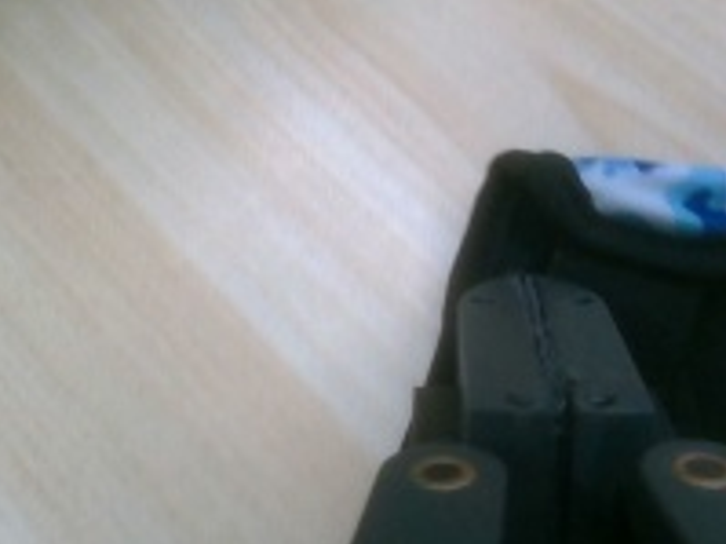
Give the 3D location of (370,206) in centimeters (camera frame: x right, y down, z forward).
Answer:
(0.2, -1.1, 13.8)

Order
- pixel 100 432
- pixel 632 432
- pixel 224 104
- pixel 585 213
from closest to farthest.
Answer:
pixel 632 432 < pixel 585 213 < pixel 100 432 < pixel 224 104

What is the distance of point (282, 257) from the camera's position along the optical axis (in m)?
0.136

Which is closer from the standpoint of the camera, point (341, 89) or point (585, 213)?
point (585, 213)

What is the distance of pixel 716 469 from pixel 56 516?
3.88 inches

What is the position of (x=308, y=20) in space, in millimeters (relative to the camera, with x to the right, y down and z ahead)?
(-10, -48, 155)

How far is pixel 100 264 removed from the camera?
141mm

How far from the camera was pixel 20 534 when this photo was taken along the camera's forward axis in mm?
125

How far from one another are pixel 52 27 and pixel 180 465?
3.63 inches

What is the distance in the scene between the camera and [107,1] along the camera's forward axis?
164 millimetres

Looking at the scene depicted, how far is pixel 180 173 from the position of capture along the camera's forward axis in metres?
0.146

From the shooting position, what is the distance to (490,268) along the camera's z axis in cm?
10.9

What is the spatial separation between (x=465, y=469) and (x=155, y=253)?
8.7 cm

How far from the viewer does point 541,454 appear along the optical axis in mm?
74

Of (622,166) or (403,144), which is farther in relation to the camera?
(403,144)

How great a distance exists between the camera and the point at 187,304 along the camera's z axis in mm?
135

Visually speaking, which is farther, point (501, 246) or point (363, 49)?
point (363, 49)

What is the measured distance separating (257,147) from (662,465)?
0.099m

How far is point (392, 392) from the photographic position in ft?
0.408

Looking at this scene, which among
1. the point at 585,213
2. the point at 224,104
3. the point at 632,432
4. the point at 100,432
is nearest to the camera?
the point at 632,432

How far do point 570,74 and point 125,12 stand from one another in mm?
88

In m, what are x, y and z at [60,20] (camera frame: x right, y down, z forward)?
(-0.059, -0.049, 0.163)
